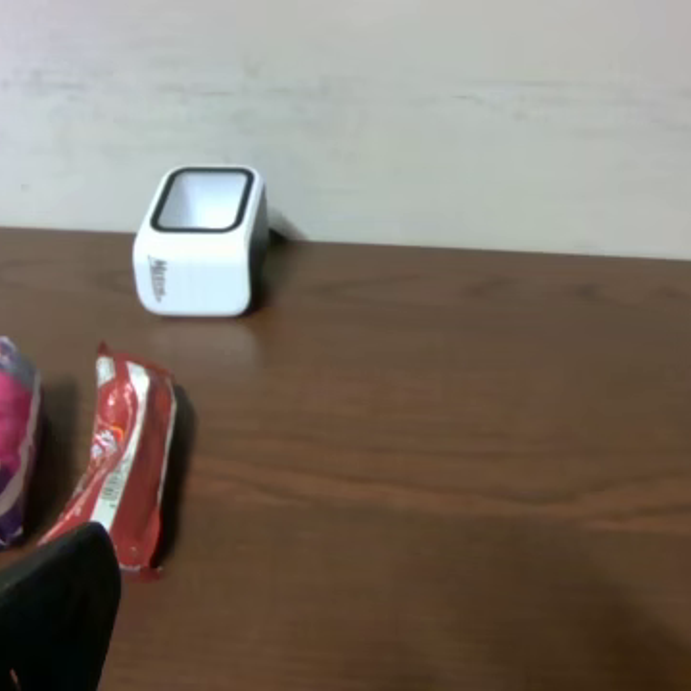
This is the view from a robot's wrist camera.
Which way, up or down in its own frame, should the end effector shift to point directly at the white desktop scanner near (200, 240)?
Down
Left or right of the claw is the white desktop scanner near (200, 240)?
Left
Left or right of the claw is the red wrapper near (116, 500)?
Left
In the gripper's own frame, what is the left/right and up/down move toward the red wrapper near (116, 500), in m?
Left 0.137 meters, then down 0.111 meters
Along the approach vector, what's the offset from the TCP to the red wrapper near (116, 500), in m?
0.154 meters
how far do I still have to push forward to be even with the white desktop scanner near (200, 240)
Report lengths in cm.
38.0 centimeters
